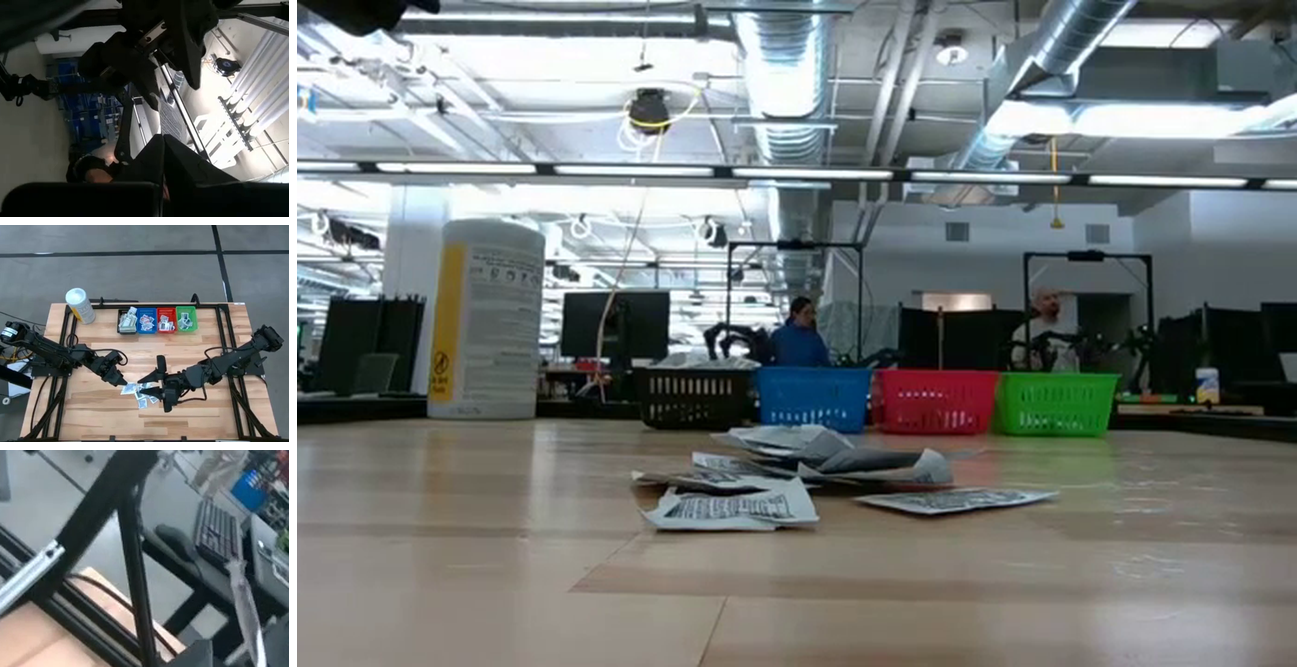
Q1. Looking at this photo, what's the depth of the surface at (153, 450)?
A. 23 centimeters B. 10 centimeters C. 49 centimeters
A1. C

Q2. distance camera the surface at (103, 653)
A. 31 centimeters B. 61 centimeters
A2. B

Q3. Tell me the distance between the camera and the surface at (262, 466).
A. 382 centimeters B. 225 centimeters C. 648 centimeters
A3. A

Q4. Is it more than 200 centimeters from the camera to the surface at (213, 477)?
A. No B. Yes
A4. B

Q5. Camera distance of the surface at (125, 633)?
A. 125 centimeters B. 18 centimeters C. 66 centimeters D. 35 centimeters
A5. C

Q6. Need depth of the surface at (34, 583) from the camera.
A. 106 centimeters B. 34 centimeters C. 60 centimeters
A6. C

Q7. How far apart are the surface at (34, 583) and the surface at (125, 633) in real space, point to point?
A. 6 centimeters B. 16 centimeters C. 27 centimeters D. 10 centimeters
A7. B

